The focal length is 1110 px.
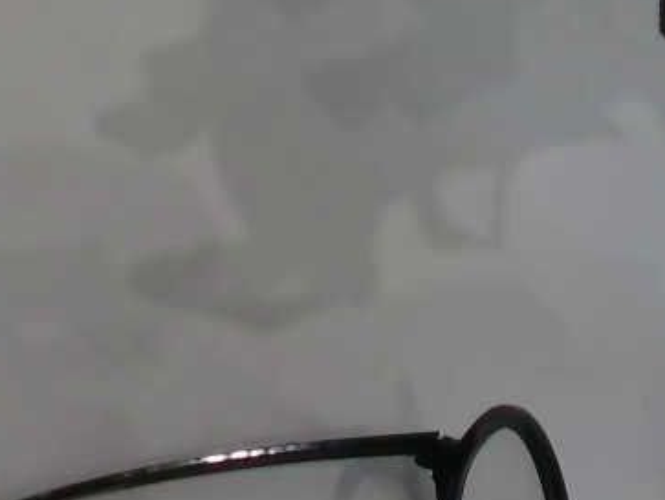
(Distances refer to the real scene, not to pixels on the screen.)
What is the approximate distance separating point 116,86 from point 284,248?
5.8 centimetres

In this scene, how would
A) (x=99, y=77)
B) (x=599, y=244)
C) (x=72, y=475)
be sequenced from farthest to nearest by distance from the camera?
(x=599, y=244) → (x=99, y=77) → (x=72, y=475)

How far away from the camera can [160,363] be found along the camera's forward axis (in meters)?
0.24

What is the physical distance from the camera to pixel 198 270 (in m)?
0.26

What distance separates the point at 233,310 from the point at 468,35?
0.474 ft

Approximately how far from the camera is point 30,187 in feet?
0.81

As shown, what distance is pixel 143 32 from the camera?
11.39 inches

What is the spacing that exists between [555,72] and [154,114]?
0.15 metres

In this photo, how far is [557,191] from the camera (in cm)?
33.4

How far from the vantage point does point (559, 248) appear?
1.052ft

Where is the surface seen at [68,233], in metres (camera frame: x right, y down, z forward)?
(-0.058, -0.004, 0.245)

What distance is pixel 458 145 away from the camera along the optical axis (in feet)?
1.06

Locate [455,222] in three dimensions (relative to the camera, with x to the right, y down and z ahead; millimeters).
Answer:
(33, -7, 306)

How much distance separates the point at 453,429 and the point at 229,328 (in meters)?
0.06

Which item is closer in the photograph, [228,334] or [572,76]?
[228,334]

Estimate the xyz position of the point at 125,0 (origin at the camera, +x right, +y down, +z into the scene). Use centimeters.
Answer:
(-5.4, -6.5, 29.2)

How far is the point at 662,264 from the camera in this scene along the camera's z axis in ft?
1.11

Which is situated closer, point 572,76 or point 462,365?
point 462,365

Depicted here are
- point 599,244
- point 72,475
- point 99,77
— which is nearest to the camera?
point 72,475

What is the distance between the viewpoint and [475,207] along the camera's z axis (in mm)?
313

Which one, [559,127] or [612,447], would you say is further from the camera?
[559,127]

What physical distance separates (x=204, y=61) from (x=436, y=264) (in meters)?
0.08

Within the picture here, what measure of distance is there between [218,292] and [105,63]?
0.07 meters
